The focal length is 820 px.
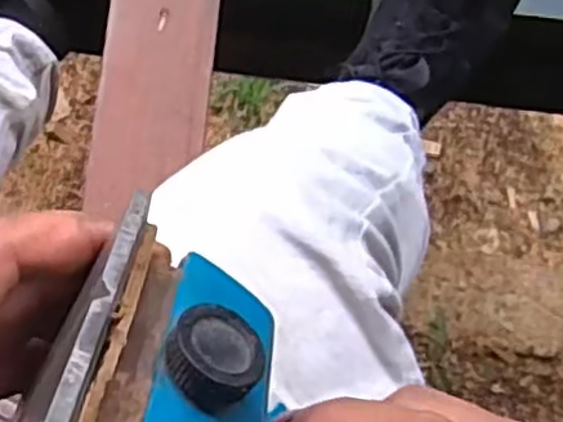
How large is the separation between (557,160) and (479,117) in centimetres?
16.9

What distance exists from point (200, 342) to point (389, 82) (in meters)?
0.530

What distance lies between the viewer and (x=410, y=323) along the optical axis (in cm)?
159.4

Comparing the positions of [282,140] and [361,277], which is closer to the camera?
[361,277]

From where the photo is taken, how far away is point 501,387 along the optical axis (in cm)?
159.7

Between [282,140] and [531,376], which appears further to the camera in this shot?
[531,376]

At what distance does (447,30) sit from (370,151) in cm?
26.4

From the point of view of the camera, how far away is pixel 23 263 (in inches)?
7.75

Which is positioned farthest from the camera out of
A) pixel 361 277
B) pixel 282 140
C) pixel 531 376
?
pixel 531 376

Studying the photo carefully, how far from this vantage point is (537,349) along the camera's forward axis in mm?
1617

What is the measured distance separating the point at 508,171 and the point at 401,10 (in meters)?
1.115

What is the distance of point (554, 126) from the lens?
1757 mm

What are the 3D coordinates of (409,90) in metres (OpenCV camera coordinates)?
(0.099, -0.097, 0.679)

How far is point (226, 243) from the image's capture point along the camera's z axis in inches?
12.78

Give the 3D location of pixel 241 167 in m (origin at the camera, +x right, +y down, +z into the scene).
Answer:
(-0.017, -0.018, 0.349)

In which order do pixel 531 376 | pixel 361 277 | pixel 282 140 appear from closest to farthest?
pixel 361 277, pixel 282 140, pixel 531 376

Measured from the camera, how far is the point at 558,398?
162.3cm

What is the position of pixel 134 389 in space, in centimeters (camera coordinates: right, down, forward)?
(-3.0, 3.7, 16.9)

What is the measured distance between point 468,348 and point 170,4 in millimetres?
1103

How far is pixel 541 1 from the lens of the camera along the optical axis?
74.0 centimetres

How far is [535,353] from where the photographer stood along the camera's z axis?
1618mm

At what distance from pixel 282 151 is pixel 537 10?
451 mm
